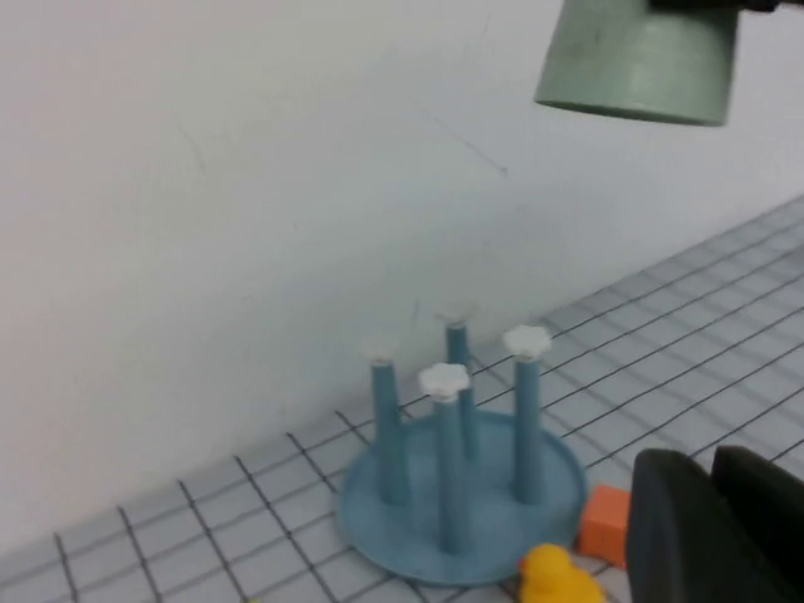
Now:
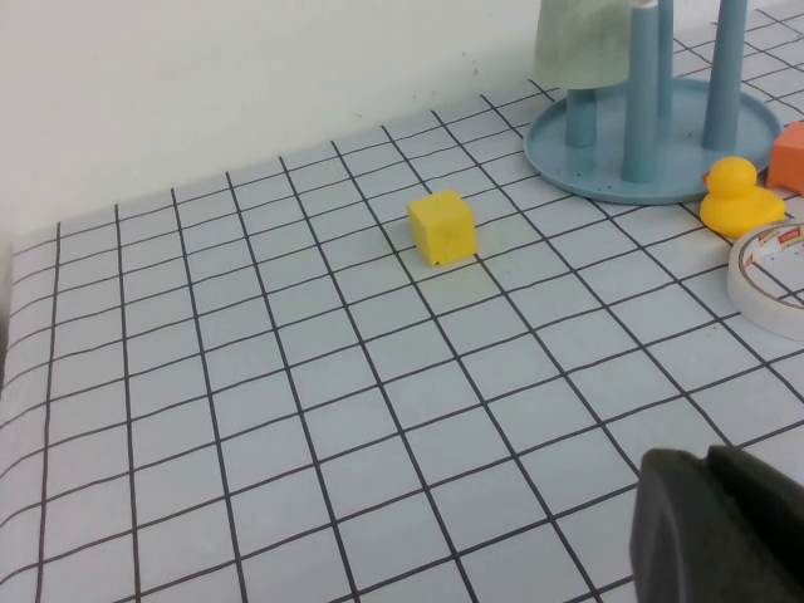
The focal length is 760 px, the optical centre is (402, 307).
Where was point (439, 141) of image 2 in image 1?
[244, 500]
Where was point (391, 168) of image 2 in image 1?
[190, 546]
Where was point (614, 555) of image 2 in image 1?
out of view
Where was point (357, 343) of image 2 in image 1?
out of view
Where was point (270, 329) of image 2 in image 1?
out of view
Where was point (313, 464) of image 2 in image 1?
out of view
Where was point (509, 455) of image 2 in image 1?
out of view
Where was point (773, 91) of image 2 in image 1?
[570, 420]
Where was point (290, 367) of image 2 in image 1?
out of view
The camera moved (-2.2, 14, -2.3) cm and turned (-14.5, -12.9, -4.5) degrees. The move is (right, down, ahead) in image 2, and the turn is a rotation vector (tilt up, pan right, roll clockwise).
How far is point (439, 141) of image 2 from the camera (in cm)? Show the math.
In image 1: (244, 500)
Lens distortion: small
Without the rotation = (244, 500) rotated by (14.5, 12.9, 4.5) degrees = (414, 295)
Parallax in y = 295 - 141 = 154 px
Pixels from centre = 295 - 307 = -12 px
Depth = (focal length × move down - pixels from centre × move ahead) / parallax = (760 × 14 - (-12) × (-2.3)) / 154 = (10640 - 27.6) / 154 = 10612.4 / 154 = 68.9 cm
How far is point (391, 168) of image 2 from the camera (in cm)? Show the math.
In image 1: (190, 546)
Lens distortion: small
Without the rotation = (190, 546) rotated by (14.5, 12.9, 4.5) degrees = (363, 332)
Parallax in y = 332 - 168 = 164 px
Pixels from centre = 332 - 307 = 25 px
Depth = (focal length × move down - pixels from centre × move ahead) / parallax = (760 × 14 - 25 × (-2.3)) / 164 = (10640 - (-57.5)) / 164 = 10697.5 / 164 = 65.2 cm
